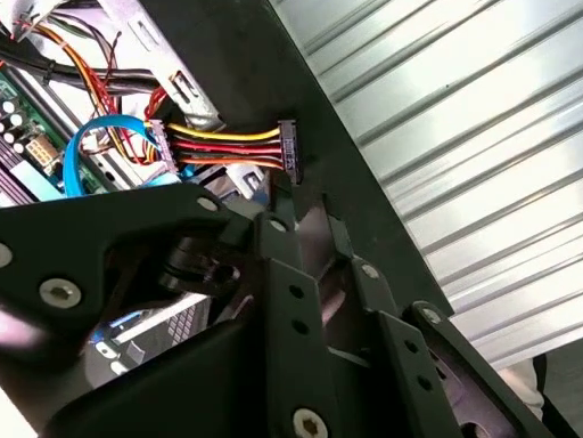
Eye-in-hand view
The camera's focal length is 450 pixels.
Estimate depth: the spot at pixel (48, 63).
Around 26.4 cm.

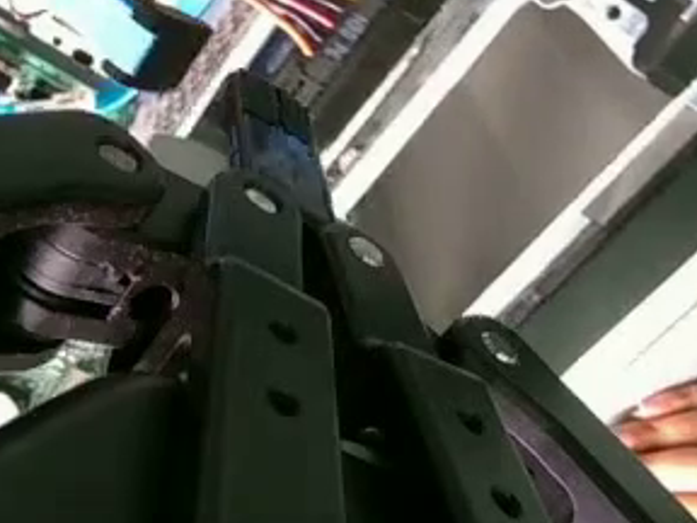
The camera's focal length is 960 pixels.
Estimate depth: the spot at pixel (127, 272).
Around 11.3 cm.

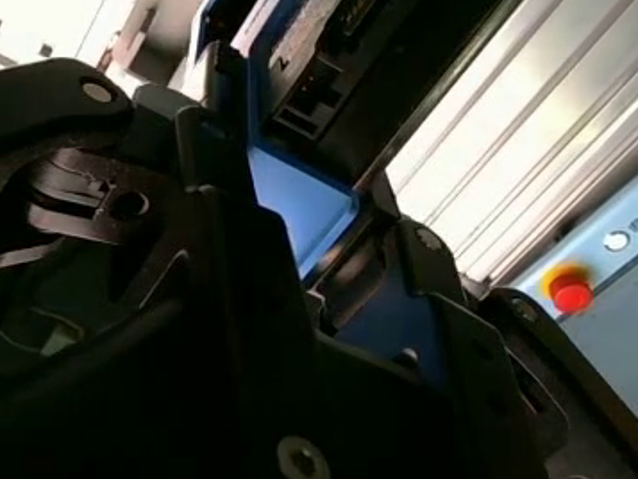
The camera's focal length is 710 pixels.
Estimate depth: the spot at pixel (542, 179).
Around 56.4 cm.

